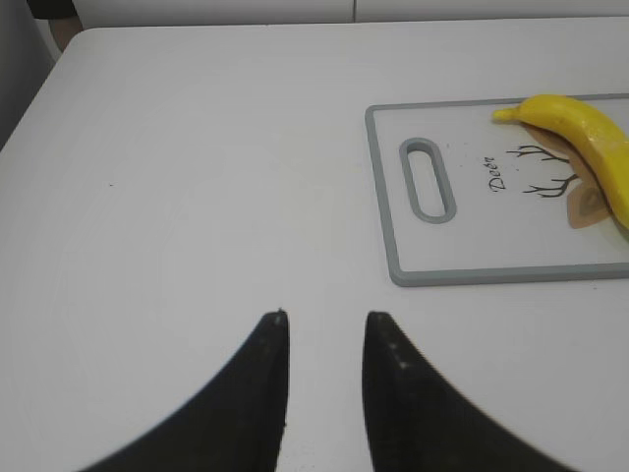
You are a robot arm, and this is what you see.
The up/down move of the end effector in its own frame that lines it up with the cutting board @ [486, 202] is 63 mm down.
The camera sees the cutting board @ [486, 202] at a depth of 435 mm.
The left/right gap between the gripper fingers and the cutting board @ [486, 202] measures 148 mm right.
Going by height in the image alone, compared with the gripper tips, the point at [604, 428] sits lower.
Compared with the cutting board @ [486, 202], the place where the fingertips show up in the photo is lower.
